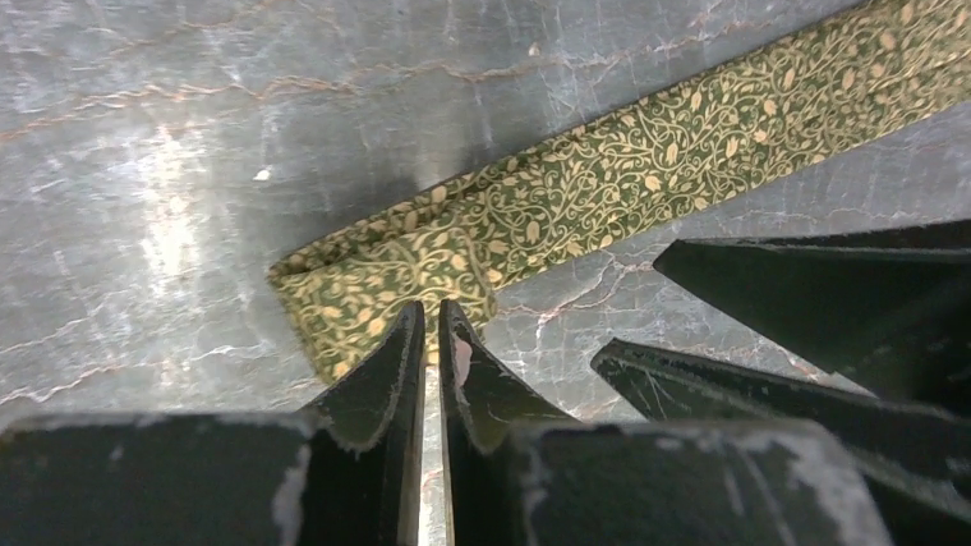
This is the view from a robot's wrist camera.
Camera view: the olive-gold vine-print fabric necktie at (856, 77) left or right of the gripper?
Right
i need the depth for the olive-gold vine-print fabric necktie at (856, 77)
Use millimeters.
223 mm
